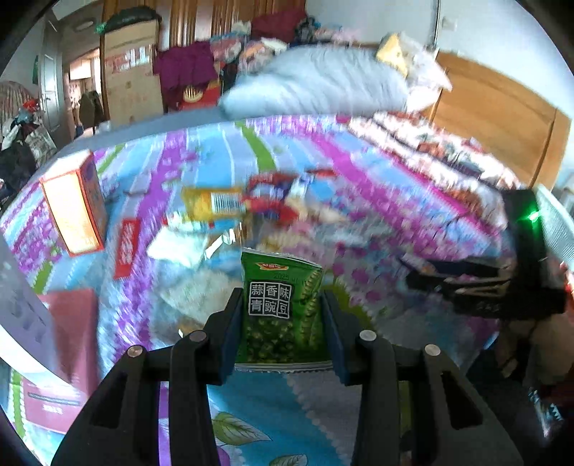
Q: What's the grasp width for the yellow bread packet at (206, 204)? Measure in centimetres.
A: 4.4
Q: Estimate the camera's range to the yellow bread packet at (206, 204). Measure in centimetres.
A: 27.4
